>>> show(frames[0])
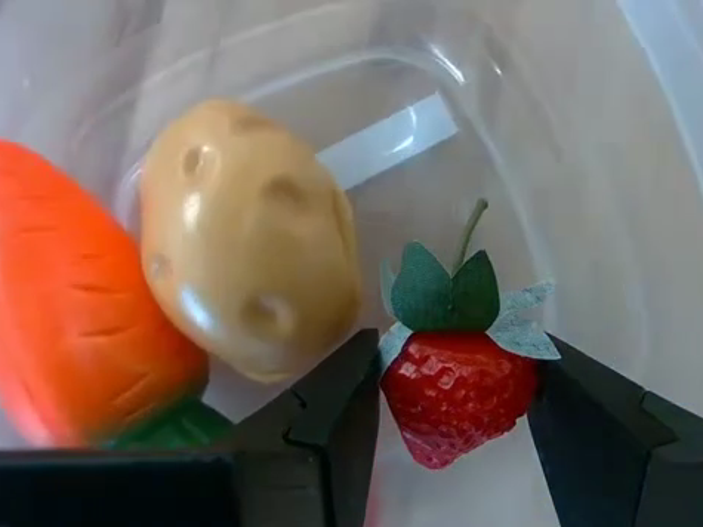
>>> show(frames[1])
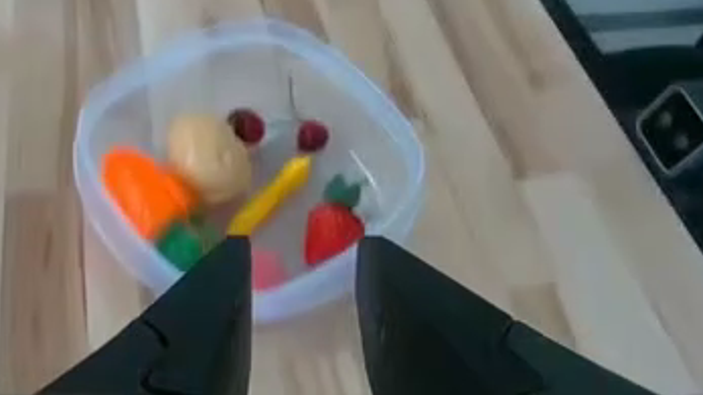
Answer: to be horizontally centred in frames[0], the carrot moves right.
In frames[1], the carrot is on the left.
